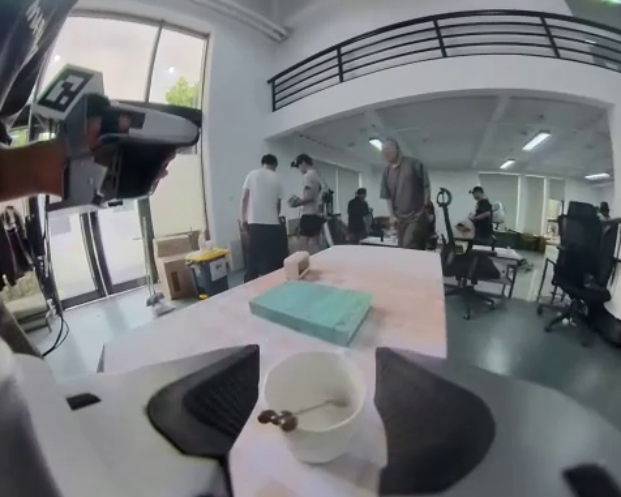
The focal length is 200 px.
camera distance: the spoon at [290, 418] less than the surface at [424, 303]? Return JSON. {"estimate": true}
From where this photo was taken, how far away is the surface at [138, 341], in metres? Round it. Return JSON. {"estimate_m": 0.32}
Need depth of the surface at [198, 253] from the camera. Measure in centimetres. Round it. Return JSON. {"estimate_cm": 202}
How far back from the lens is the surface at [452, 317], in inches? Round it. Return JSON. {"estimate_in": 61}
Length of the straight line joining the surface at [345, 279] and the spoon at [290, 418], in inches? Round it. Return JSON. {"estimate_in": 22}
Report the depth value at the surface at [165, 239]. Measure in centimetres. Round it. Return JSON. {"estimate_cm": 228}
